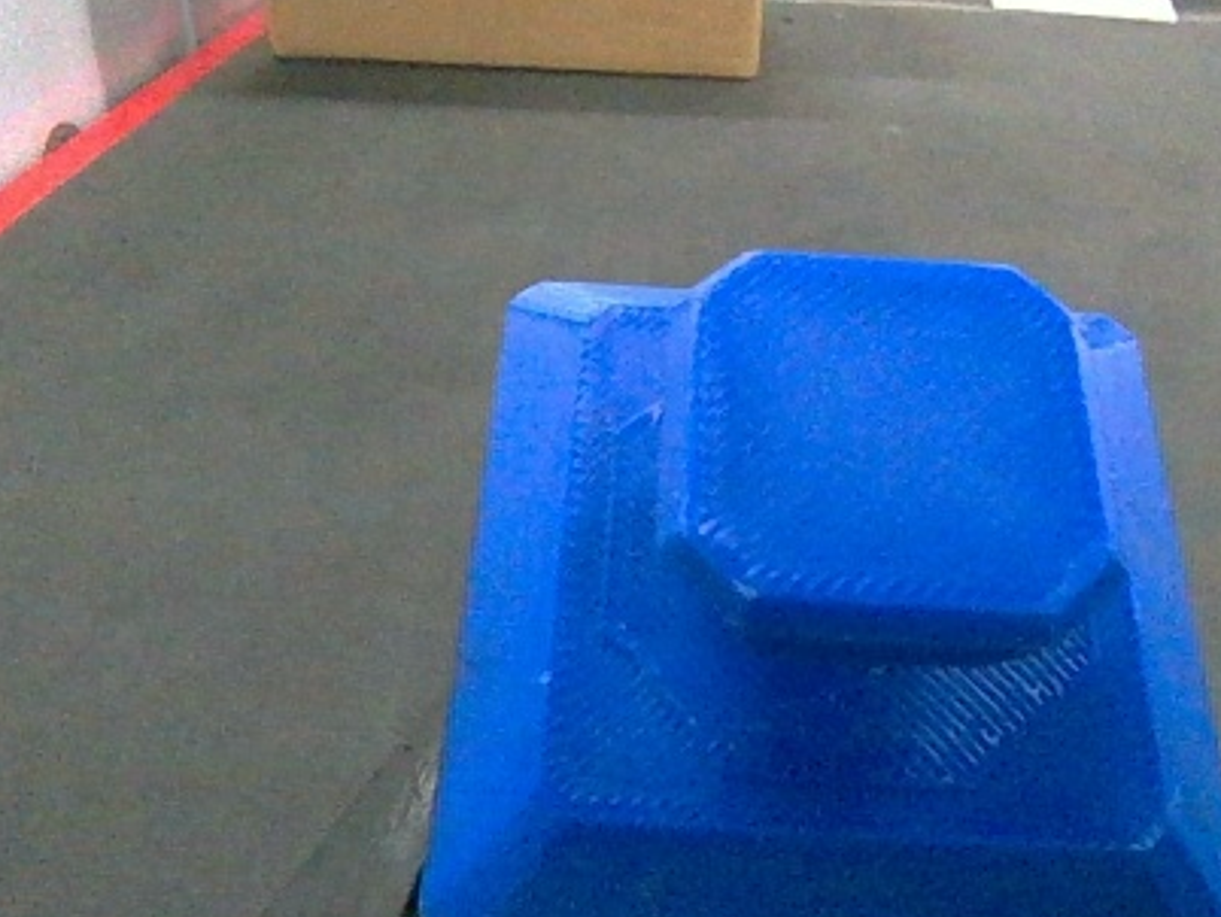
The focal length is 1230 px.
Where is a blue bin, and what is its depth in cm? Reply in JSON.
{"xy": [836, 772], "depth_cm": 6.4}
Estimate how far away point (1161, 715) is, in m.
0.068
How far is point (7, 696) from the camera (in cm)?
43.3
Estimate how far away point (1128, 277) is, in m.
0.782
